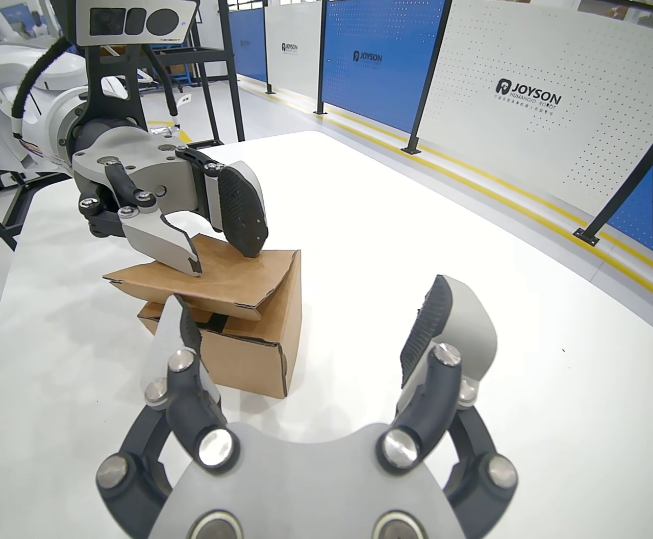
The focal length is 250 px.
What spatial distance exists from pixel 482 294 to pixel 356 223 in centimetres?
17.2

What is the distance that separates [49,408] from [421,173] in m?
2.231

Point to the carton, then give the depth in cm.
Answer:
(245, 353), 14.9 cm

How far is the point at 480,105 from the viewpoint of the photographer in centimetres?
165.2

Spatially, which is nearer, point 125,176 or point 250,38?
point 125,176

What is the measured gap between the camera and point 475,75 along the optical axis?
158.7 cm

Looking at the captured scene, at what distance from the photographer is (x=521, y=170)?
5.383 ft

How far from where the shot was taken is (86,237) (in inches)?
12.37

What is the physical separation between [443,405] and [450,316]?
26 mm

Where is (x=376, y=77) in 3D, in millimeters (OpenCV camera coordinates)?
(554, -1796, 2182)

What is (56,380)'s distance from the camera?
0.189m

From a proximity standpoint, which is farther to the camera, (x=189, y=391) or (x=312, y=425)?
(x=312, y=425)

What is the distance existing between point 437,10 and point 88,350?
2.593 metres

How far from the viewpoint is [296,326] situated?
18.6cm

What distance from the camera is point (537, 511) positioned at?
0.449 ft

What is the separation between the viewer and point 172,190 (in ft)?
0.586

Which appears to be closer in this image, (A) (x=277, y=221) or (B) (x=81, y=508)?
(B) (x=81, y=508)

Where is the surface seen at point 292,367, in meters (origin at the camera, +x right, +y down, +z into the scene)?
(-0.018, 0.071, 0.189)
